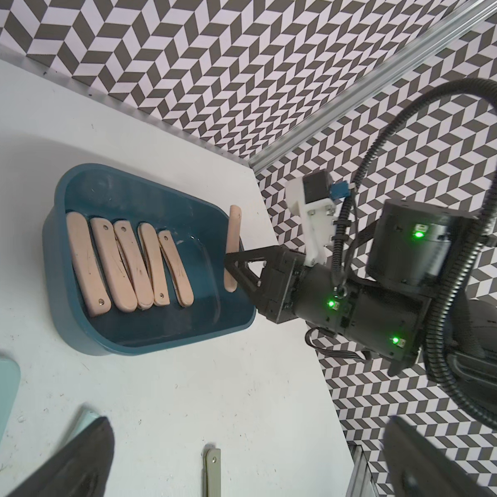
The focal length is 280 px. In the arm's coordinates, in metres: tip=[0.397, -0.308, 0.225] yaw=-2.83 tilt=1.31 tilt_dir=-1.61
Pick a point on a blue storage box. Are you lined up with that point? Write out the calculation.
Blue storage box: at (98, 190)
Spot straight below the gripper: (12, 462)
Error right in the image ≈ -0.031 m, ignoring height (the point only appears right of the landing spot because of the viewpoint)
Error up in the image ≈ 0.212 m
Image right, in the arm's axes = (cos(yaw), sin(yaw)) = (cos(-2.83), sin(-2.83)) = (-0.952, -0.307)
Image up, in the arm's axes = (-sin(yaw), cos(yaw)) = (0.307, -0.952)
Move = error right * image right + error up * image up = -0.031 * (-0.952, -0.307) + 0.212 * (0.307, -0.952) = (0.095, -0.192) m
Goal = tip + move = (0.397, -0.308) + (0.095, -0.192) = (0.492, -0.500) m
Distance to move = sqrt(0.095^2 + (-0.192)^2) = 0.214 m
Lined up (within 0.02 m)? 0.214 >= 0.02, so no
